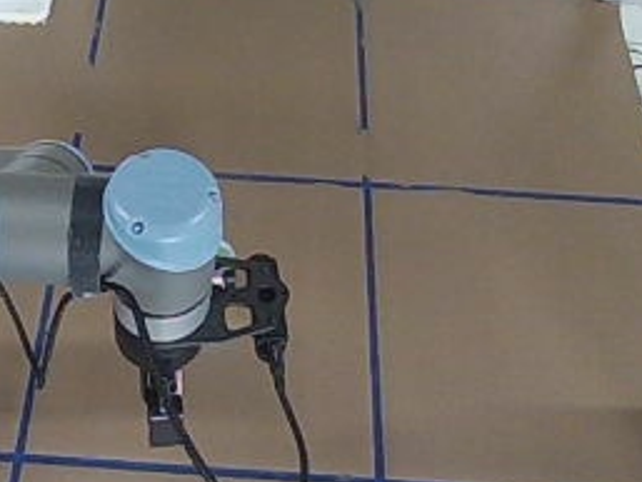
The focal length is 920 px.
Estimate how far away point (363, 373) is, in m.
1.085
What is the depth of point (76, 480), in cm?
100.7
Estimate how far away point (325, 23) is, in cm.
141.6
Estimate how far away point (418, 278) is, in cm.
115.9
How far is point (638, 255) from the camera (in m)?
1.178
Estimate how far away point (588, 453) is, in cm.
102.9
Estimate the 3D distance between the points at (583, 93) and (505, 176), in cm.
20.3
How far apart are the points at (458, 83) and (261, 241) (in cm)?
40.7
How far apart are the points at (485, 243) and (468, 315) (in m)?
0.114
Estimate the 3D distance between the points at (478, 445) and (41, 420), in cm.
49.3
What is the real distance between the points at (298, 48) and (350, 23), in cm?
9.8
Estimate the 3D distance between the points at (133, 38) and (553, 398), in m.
0.769
